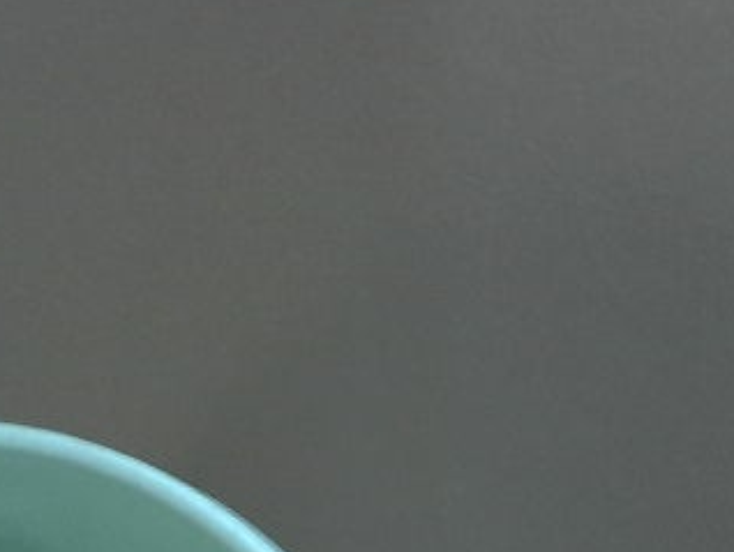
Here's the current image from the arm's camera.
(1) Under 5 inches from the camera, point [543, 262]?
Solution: No.
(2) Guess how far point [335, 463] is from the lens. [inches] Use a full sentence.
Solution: In this image, the depth of point [335, 463] is roughly 8.1 inches.
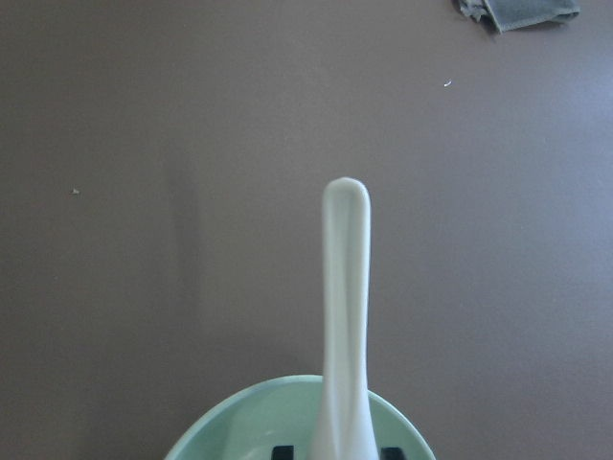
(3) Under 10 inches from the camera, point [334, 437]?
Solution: Yes.
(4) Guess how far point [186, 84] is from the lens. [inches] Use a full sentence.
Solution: In this image, the depth of point [186, 84] is roughly 11.0 inches.
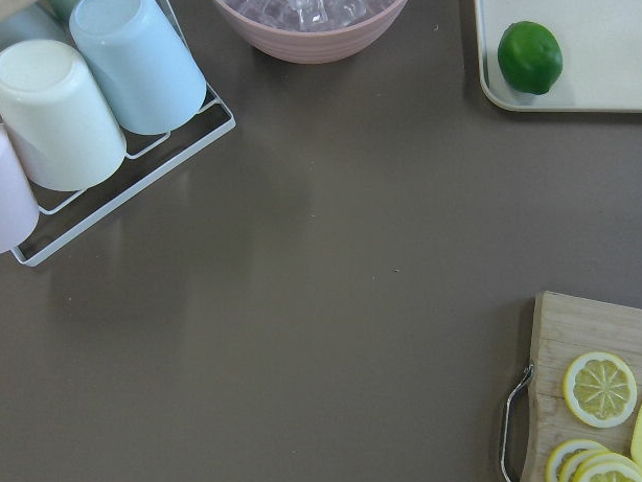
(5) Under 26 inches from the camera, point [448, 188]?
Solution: Yes.
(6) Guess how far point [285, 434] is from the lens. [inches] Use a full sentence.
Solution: In this image, the depth of point [285, 434] is roughly 15.6 inches.
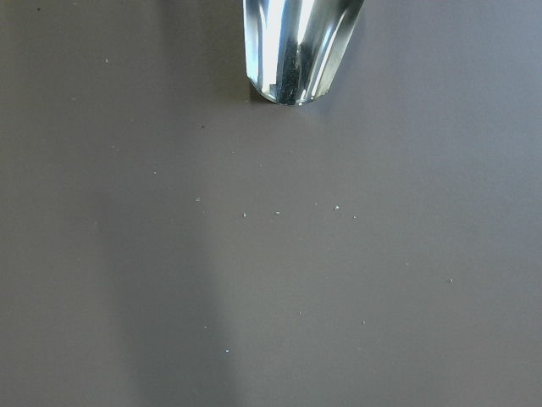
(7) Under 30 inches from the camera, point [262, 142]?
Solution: Yes.
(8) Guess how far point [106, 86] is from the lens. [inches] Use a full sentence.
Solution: In this image, the depth of point [106, 86] is roughly 13.1 inches.
